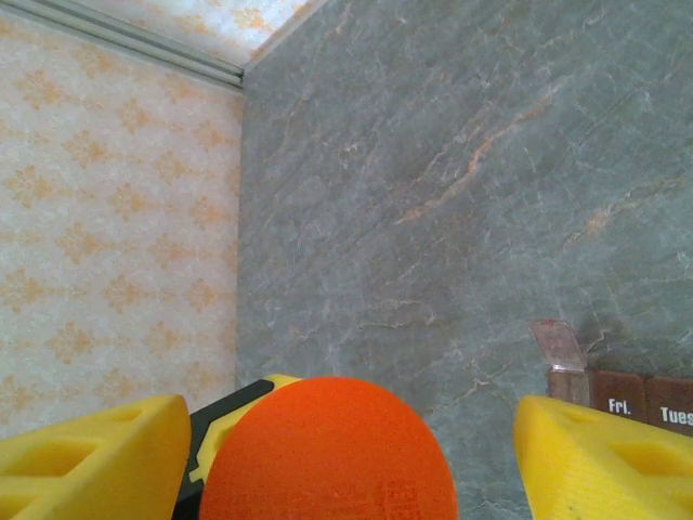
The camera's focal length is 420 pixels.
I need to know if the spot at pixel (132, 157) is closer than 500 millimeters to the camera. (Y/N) N.
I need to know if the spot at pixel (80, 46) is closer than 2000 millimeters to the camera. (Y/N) Y.
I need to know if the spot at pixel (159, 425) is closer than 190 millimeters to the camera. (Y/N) Y.
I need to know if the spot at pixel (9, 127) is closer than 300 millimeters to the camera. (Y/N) N.
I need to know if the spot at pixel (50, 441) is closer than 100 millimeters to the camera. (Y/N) Y.
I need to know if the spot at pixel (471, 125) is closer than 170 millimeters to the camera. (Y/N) N.
